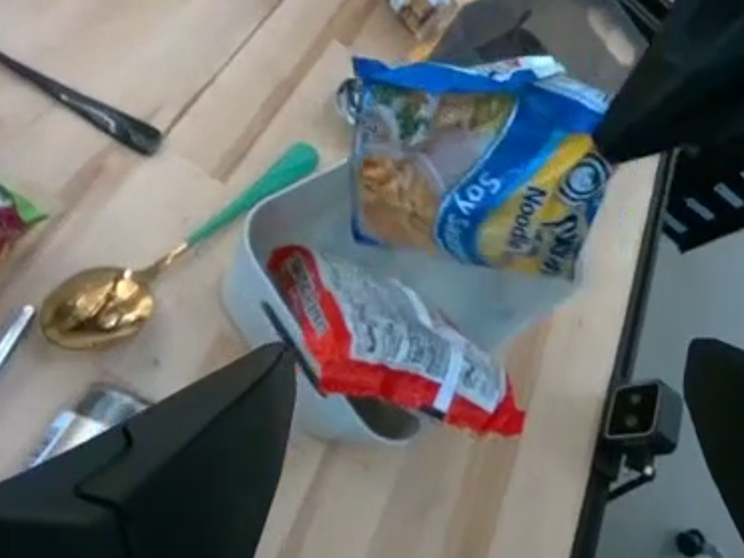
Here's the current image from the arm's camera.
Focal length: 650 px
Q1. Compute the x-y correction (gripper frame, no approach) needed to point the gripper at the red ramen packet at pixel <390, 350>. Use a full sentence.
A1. The alignment correction needed for the red ramen packet at pixel <390, 350> in the gripper frame is 3.0 cm to the left and 8.6 cm down.

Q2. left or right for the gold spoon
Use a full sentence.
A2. From the hand's current position, the gold spoon is to the left.

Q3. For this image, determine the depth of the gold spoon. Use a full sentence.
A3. The camera sees the gold spoon at a depth of 31.2 cm.

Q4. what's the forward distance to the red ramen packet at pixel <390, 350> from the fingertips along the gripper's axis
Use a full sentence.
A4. To be level with the red ramen packet at pixel <390, 350>, the gripper must still advance 16.5 cm.

